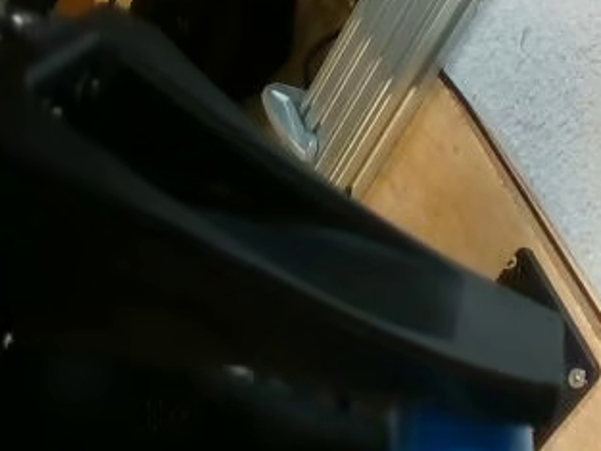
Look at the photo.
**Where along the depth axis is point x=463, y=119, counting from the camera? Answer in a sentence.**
The distance between the lens and point x=463, y=119 is 58.2 centimetres.

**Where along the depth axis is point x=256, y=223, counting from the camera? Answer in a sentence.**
The distance between the lens and point x=256, y=223 is 15.1 centimetres.

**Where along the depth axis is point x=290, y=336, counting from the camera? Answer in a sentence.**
The distance between the lens and point x=290, y=336 is 13.1 centimetres.

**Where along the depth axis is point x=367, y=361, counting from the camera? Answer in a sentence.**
The distance between the lens and point x=367, y=361 is 13.2 centimetres.

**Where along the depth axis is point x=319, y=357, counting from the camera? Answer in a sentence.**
The distance between the lens and point x=319, y=357 is 13.2 centimetres.

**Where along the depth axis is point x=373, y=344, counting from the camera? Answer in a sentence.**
The distance between the lens and point x=373, y=344 is 13.1 centimetres.

